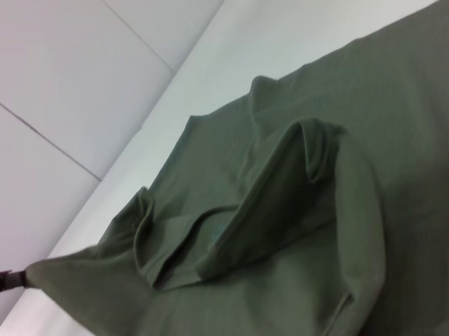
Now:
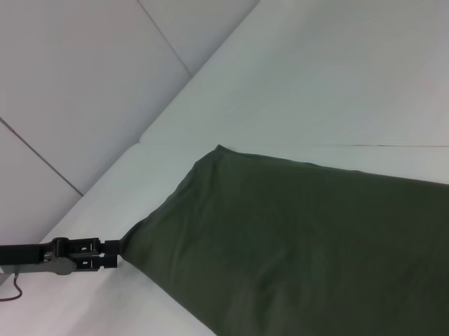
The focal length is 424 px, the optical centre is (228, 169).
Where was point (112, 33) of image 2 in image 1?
[103, 44]
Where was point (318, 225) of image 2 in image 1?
[285, 90]
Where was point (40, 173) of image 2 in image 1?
[63, 164]
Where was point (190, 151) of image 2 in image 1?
[184, 110]
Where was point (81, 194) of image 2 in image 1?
[100, 180]
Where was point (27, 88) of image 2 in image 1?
[41, 94]
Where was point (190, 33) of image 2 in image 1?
[167, 39]
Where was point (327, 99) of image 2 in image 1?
[281, 30]
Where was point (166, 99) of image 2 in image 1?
[158, 95]
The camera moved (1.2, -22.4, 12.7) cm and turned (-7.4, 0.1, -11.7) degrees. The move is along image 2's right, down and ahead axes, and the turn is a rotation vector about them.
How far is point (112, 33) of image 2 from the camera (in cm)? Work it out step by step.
Match in image 1: (103, 44)
Lens distortion: small
With the camera's turn undone = (103, 44) rotated by (7.4, -0.1, 11.7) degrees = (131, -43)
Shift in y = -43 - 33 = -76 px
Pixels from centre = -43 - 169 = -212 px
Depth = (focal length × move down - pixels from centre × move ahead) / shift = (424 × (-22.4) - (-212) × 12.7) / (-76) = (-9497.6 - (-2692.4)) / (-76) = -6805.2 / (-76) = 89.5 cm
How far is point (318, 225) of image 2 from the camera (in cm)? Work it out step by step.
Match in image 1: (285, 90)
Lens distortion: small
With the camera's turn undone = (285, 90) rotated by (7.4, -0.1, 11.7) degrees = (307, 46)
Shift in y = 46 - 225 = -179 px
Pixels from centre = 46 - 169 = -123 px
Depth = (focal length × move down - pixels from centre × move ahead) / shift = (424 × (-22.4) - (-123) × 12.7) / (-179) = (-9497.6 - (-1562.1)) / (-179) = -7935.5 / (-179) = 44.3 cm
